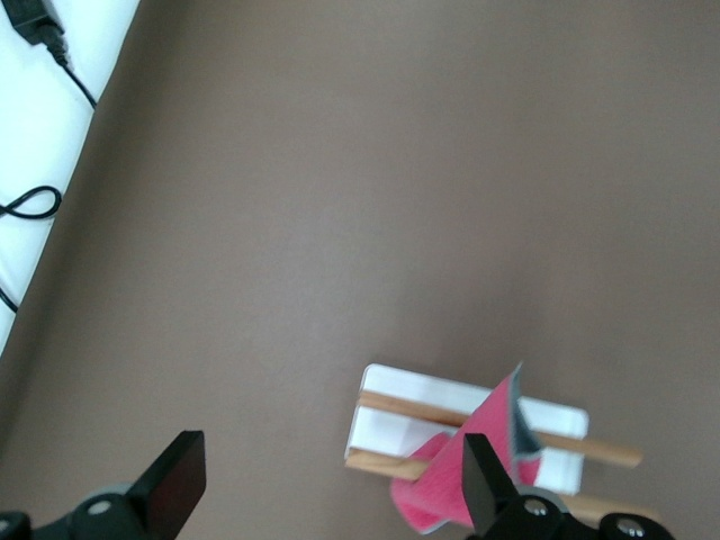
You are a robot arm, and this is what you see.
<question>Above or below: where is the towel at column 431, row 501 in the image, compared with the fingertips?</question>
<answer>below</answer>
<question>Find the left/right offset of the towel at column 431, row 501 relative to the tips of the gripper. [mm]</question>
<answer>59 right</answer>
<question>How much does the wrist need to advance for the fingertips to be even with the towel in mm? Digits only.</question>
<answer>141</answer>
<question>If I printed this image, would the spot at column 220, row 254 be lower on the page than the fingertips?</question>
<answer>no</answer>
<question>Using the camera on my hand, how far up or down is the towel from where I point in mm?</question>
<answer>115 down</answer>
